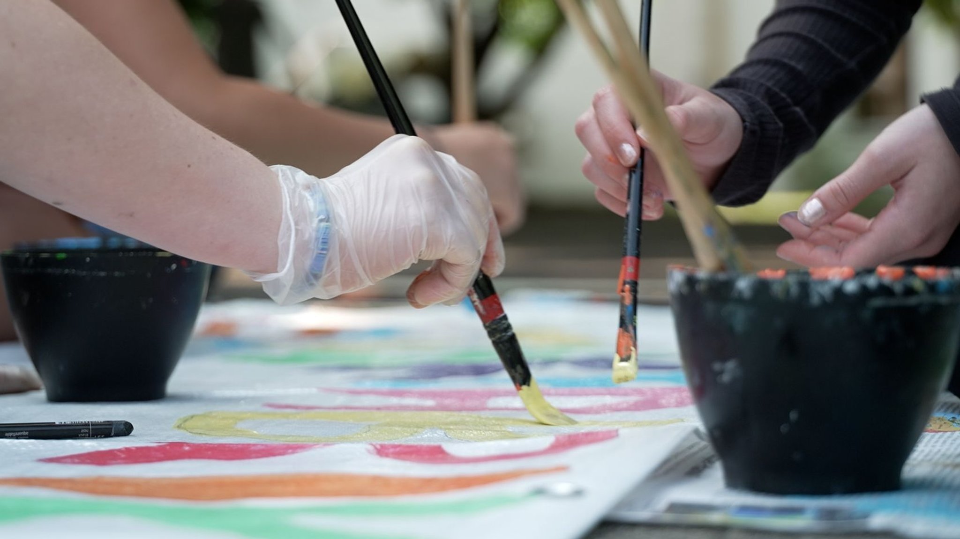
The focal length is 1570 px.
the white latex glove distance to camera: 901 millimetres
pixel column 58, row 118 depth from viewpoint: 821 millimetres
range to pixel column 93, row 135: 827 millimetres
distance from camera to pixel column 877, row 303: 680 millimetres
